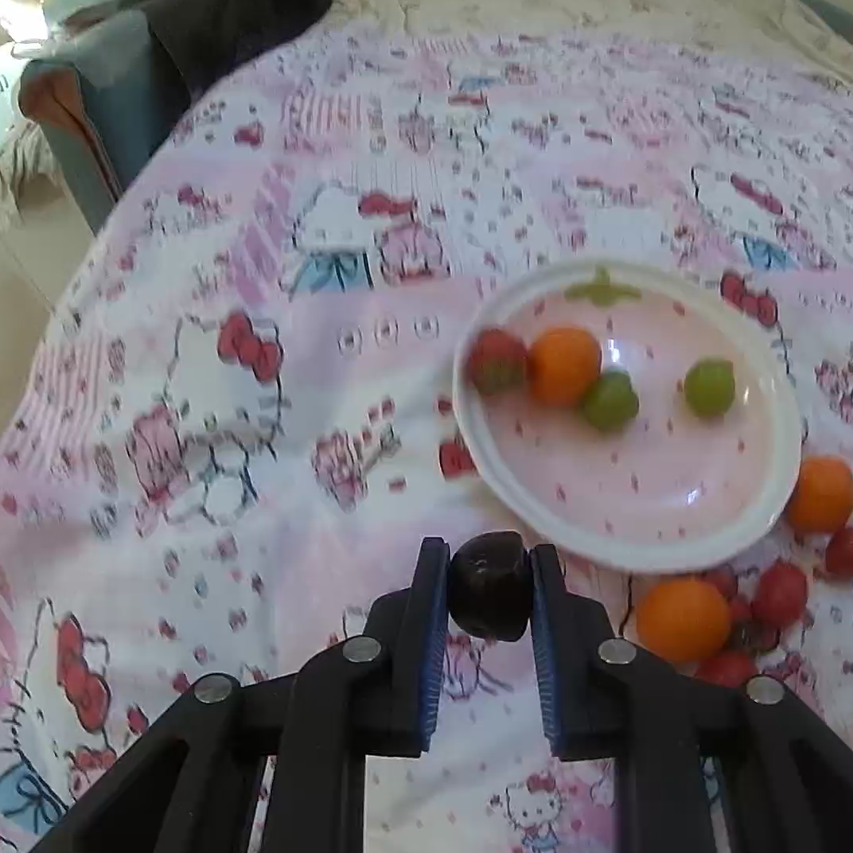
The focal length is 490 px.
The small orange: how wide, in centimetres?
Approximately 3.9 cm
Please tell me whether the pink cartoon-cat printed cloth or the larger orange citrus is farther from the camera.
The pink cartoon-cat printed cloth
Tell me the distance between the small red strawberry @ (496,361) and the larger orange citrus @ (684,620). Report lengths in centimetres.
Approximately 14.7 cm
